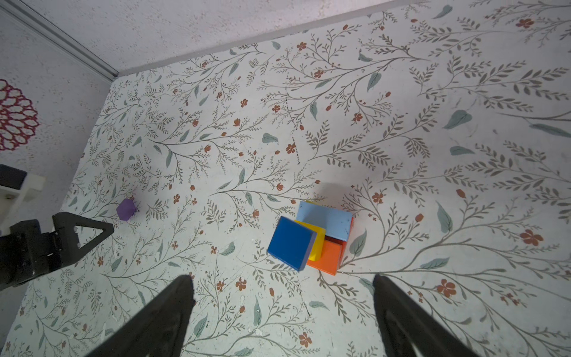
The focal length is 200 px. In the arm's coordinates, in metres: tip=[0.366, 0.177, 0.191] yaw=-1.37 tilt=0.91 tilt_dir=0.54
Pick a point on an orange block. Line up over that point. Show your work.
Orange block: at (328, 264)
Spot straight below the gripper: (329, 270)
Error right in the picture ~ -0.001 m
Error up in the picture ~ 0.004 m
Picture right, in the arm's axes = (cos(yaw), sin(yaw)) = (cos(-1.37), sin(-1.37)) = (0.199, -0.980)
Picture up, in the arm's axes = (-sin(yaw), cos(yaw)) = (0.980, 0.199)
Move = error right * picture right + error up * picture up = -0.001 * (0.199, -0.980) + 0.004 * (0.980, 0.199) = (0.004, 0.002) m
Goal = tip + move = (0.366, 0.177) + (0.004, 0.002) = (0.370, 0.179) m
Distance to move = sqrt(0.004**2 + 0.002**2) = 0.004 m
Lined up before the move (within 0.02 m)? 0.004 < 0.02, so yes
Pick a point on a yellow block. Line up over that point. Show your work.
Yellow block: at (320, 246)
Spot straight below the gripper: (329, 270)
Error right in the picture ~ -0.004 m
Error up in the picture ~ 0.021 m
Picture right, in the arm's axes = (cos(yaw), sin(yaw)) = (cos(-1.37), sin(-1.37)) = (0.199, -0.980)
Picture up, in the arm's axes = (-sin(yaw), cos(yaw)) = (0.980, 0.199)
Move = error right * picture right + error up * picture up = -0.004 * (0.199, -0.980) + 0.021 * (0.980, 0.199) = (0.020, 0.008) m
Goal = tip + move = (0.366, 0.177) + (0.020, 0.008) = (0.386, 0.185) m
Distance to move = sqrt(0.020**2 + 0.008**2) = 0.022 m
Lined up before the move (within 0.02 m)? 0.022 >= 0.02, so no
